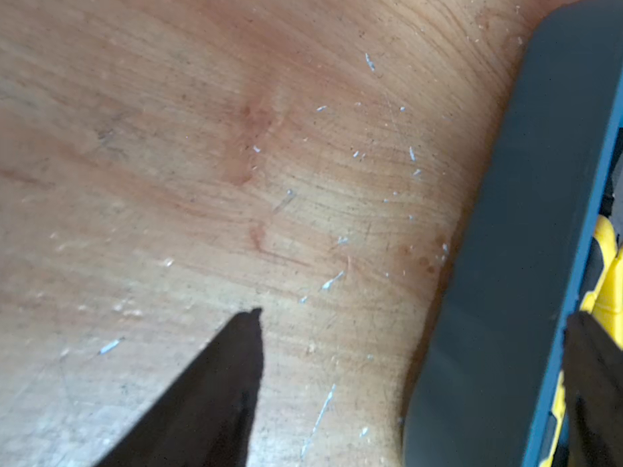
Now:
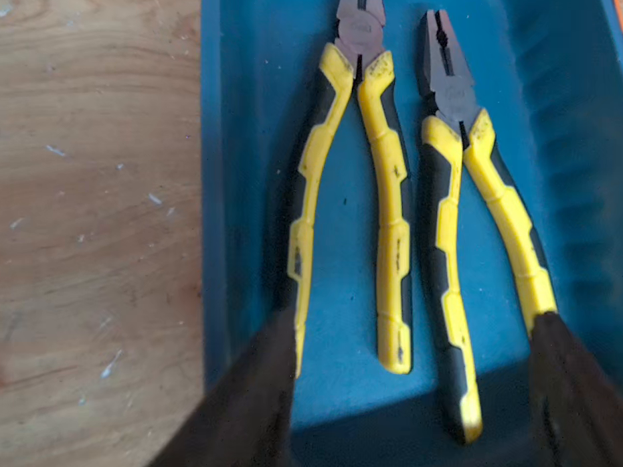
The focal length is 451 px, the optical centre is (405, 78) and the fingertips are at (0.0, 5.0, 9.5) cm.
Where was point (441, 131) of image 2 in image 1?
[608, 235]
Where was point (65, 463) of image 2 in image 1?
[272, 348]
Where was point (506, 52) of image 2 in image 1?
out of view
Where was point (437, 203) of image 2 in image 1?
[586, 290]
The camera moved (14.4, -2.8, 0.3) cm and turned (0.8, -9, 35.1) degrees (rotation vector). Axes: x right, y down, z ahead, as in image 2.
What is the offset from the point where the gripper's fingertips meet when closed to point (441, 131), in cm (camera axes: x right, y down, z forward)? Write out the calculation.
Same point in image 1: (608, 235)
Lens distortion: small
Corrected for the turn = (608, 235) rotated by (-0.8, 9, -35.1) degrees = (761, 75)
Shift in x = 761 - 441 = 320 px
Pixels from centre = 761 - 405 = 356 px
Depth = (focal length * move right - pixels from centre * move ahead) / shift = (451 * 14.4 - 356 * 0.3) / 320 = (6494.4 - 106.8) / 320 = 6387.6 / 320 = 20.0 cm
Right of the camera = (x - centre x) * depth / focal length = (441 - 405) * 20.0 / 451 = 1.6 cm
Down from the camera = (y - centre y) * depth / focal length = (131 - 78) * 20.0 / 451 = 2.4 cm
Offset = (right, down, depth) - fingertips = (1.6, 2.4, 20.0) - (0.0, 5.0, 9.5) = (1.6, -2.6, 10.5) cm
Between the fingers? no
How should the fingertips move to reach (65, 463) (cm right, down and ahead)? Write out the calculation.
Same point in image 1: (272, 348)
Lens distortion: small
Corrected for the turn = (272, 348) rotated by (-0.8, 9, -35.1) degrees = (521, 362)
Shift in x = 521 - 65 = 456 px
Pixels from centre = 521 - 405 = 116 px
Depth = (focal length * move right - pixels from centre * move ahead) / shift = (451 * 14.4 - 116 * 0.3) / 456 = (6494.4 - 34.8) / 456 = 6459.6 / 456 = 14.2 cm
Right of the camera ~ -10.8 cm
Down from the camera ~ 11.4 cm
Offset = (right, down, depth) - fingertips = (-10.8, 11.4, 14.2) - (0.0, 5.0, 9.5) = (-10.8, 6.4, 4.7) cm
Between the fingers? no
